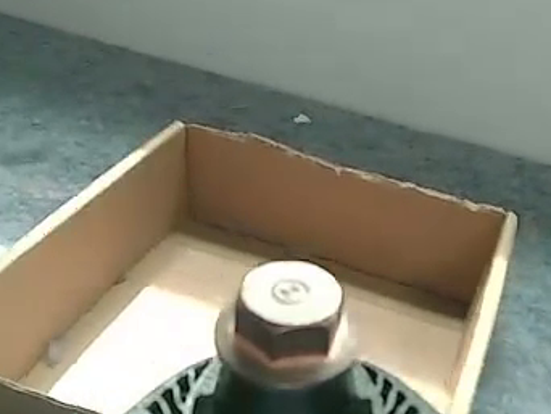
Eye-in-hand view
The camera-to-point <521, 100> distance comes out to 0.421 meters.
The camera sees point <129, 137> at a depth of 0.417 meters.
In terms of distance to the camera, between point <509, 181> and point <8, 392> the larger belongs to point <509, 181>.
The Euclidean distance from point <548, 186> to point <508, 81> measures 0.065 meters.
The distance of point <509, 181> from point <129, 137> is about 0.218 meters.
